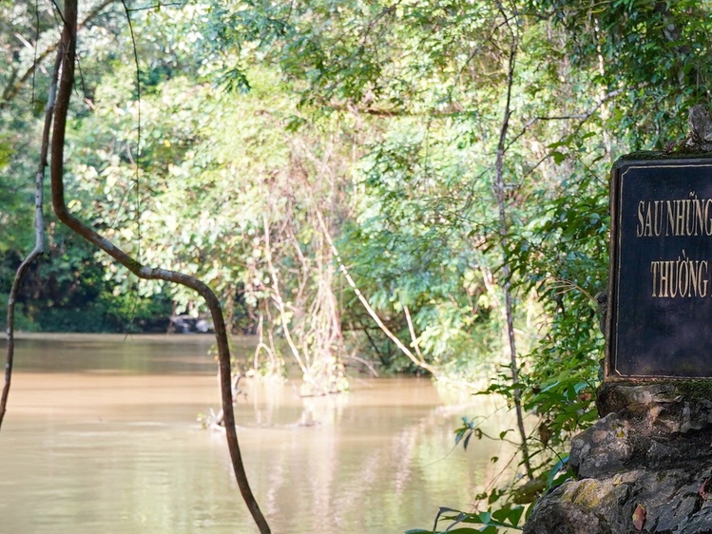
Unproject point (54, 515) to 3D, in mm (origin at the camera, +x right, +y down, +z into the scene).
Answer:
(-2329, 1927, 11835)

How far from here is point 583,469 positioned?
585 cm

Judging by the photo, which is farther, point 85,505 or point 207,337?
point 207,337

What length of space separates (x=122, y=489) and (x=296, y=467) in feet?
7.61

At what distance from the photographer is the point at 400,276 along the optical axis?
20935 millimetres

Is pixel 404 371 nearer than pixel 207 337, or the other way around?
pixel 404 371

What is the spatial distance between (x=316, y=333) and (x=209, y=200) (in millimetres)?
2605

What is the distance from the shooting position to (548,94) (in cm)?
1573

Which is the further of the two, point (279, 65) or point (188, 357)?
point (188, 357)

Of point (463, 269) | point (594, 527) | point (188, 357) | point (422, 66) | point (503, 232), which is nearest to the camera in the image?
point (594, 527)

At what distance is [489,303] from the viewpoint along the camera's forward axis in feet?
64.3

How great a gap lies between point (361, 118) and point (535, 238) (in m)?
7.52

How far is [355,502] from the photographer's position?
12806mm

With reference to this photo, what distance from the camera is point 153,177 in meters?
20.7

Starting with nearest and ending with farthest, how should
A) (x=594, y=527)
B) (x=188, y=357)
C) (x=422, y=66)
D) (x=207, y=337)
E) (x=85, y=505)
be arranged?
(x=594, y=527) → (x=85, y=505) → (x=422, y=66) → (x=188, y=357) → (x=207, y=337)

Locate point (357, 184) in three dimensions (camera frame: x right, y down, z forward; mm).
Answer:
(35, -1125, 21311)

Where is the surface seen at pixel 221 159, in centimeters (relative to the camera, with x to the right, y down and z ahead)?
(-186, -148, 2156)

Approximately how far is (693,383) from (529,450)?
2591mm

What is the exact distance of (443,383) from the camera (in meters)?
22.3

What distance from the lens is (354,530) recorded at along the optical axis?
11.4 meters

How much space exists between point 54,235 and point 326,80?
21116 millimetres

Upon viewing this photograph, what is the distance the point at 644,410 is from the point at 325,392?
17061 millimetres

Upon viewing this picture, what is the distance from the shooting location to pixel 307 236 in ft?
74.3
